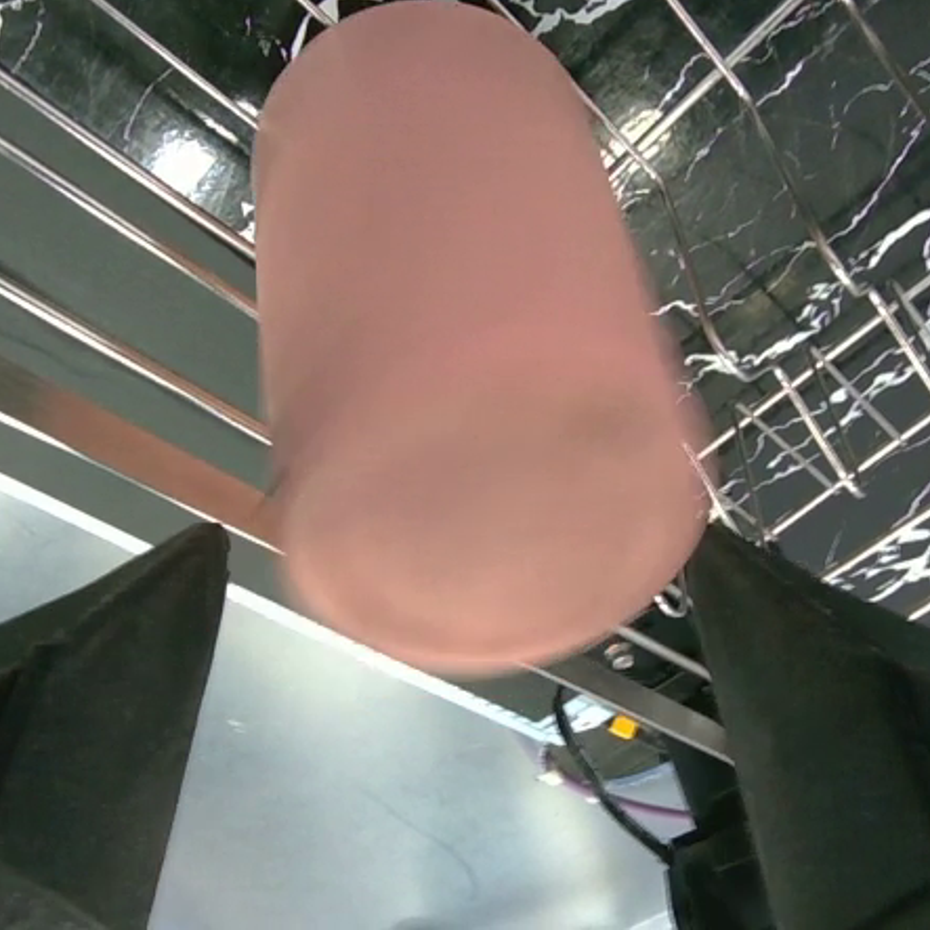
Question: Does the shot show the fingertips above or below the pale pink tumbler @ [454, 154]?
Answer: below

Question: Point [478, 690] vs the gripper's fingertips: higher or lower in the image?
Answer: lower

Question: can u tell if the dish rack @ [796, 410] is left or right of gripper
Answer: right

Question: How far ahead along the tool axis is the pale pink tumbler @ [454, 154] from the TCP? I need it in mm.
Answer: 50 mm

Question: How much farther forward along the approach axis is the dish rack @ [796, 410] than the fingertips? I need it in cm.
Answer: 13.6 cm

